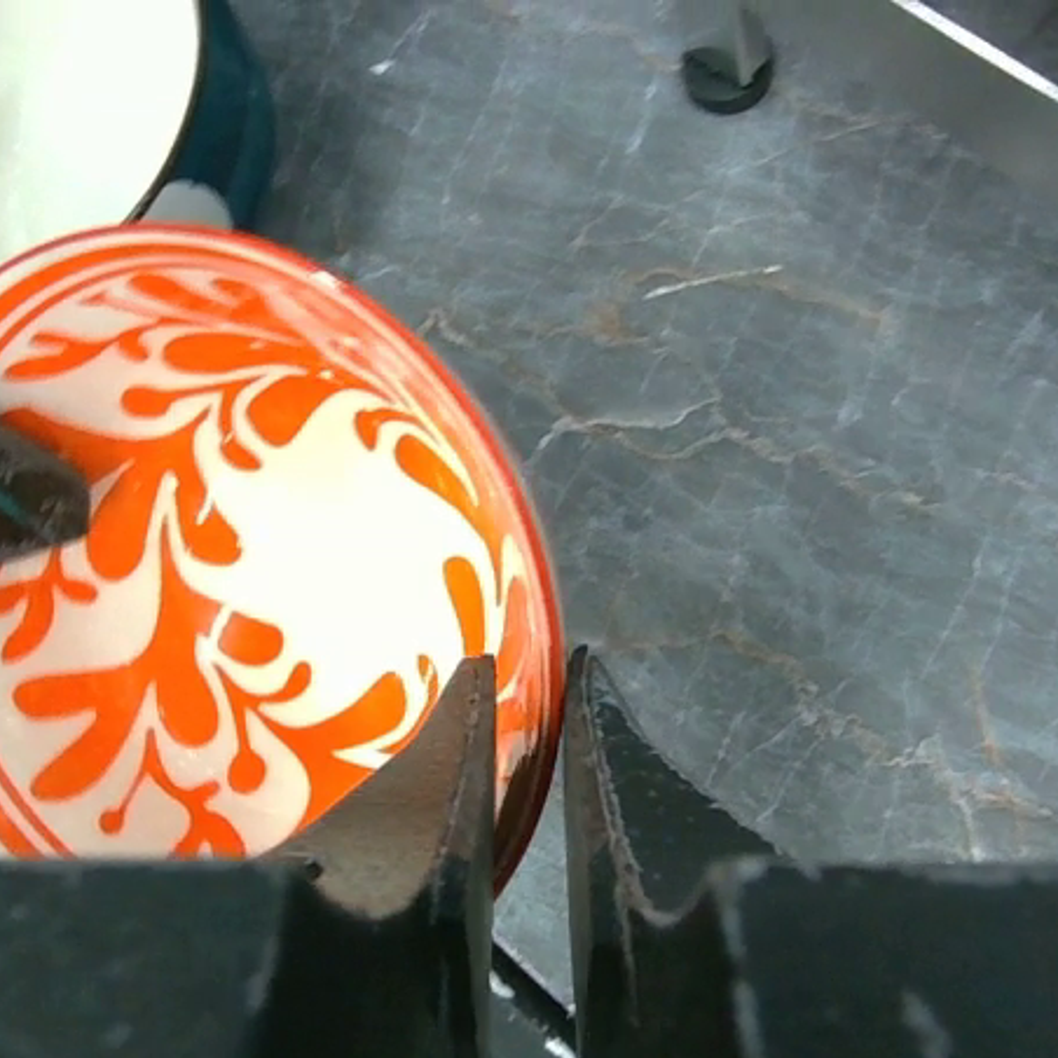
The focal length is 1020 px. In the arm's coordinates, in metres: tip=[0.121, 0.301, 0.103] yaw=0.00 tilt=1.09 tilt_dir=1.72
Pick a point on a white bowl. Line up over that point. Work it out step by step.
White bowl: at (8, 104)
Going straight down, the gripper lands at: (649, 707)
Offset right in the image ≈ -0.157 m
Offset up in the image ≈ 0.155 m
Image right, in the arm's axes = (cos(yaw), sin(yaw)) = (cos(0.00), sin(0.00)) = (1.000, 0.000)
Image up, in the arm's axes = (-sin(yaw), cos(yaw)) = (0.000, 1.000)
Move = offset right * image right + offset up * image up = -0.157 * (1.000, 0.000) + 0.155 * (0.000, 1.000) = (-0.157, 0.155) m
Target = tip + move = (0.121, 0.301) + (-0.157, 0.155) = (-0.036, 0.456) m
Distance to move = sqrt((-0.157)^2 + 0.155^2) = 0.221 m
Lined up already (within 0.02 m)? 0.221 >= 0.02, so no
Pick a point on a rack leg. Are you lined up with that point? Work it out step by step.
Rack leg: at (726, 59)
Going straight down, the gripper lands at: (649, 707)
Offset right in the image ≈ 0.025 m
Offset up in the image ≈ 0.161 m
Image right, in the arm's axes = (cos(yaw), sin(yaw)) = (cos(0.00), sin(0.00)) = (1.000, 0.000)
Image up, in the arm's axes = (-sin(yaw), cos(yaw)) = (0.000, 1.000)
Move = offset right * image right + offset up * image up = 0.025 * (1.000, 0.000) + 0.161 * (0.000, 1.000) = (0.025, 0.161) m
Target = tip + move = (0.121, 0.301) + (0.025, 0.161) = (0.146, 0.462) m
Distance to move = sqrt(0.025^2 + 0.161^2) = 0.163 m
Lined up (within 0.02 m)? 0.163 >= 0.02, so no
